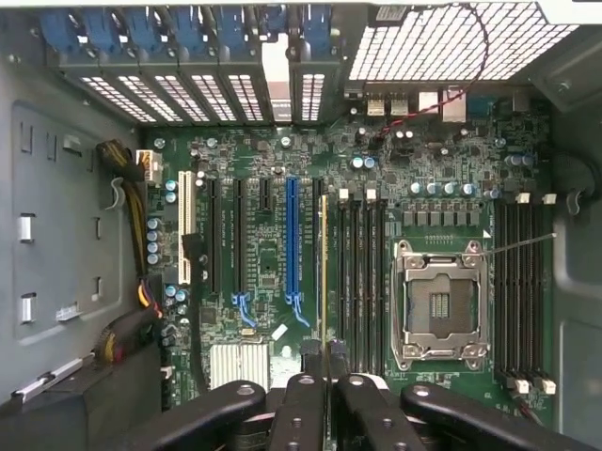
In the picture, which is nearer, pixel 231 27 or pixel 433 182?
pixel 231 27

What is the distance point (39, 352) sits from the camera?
0.18 m

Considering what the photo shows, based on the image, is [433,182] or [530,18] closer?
[530,18]

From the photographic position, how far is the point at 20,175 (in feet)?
0.55

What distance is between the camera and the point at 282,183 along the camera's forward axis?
294 millimetres

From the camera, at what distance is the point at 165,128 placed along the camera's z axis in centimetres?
29.4

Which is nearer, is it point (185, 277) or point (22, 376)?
point (22, 376)

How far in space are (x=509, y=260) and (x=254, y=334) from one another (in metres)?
0.21

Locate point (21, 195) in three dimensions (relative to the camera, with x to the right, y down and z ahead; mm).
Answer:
(-129, -16, 170)

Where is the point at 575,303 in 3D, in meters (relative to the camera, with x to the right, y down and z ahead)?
(0.206, 0.055, 0.274)

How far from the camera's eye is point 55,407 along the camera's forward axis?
0.17 metres

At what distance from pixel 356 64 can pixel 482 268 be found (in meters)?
0.18

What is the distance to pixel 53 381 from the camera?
0.18 metres

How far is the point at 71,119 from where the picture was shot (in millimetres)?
207

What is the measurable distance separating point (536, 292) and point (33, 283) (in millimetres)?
336

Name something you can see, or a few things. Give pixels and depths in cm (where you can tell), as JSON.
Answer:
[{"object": "green motherboard", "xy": [274, 159], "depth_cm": 29.4}, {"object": "ram", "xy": [324, 282]}, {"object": "empty CPU socket", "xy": [439, 301], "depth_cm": 29.2}]

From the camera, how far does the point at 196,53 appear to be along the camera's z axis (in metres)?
0.18

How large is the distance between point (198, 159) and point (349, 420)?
242 millimetres
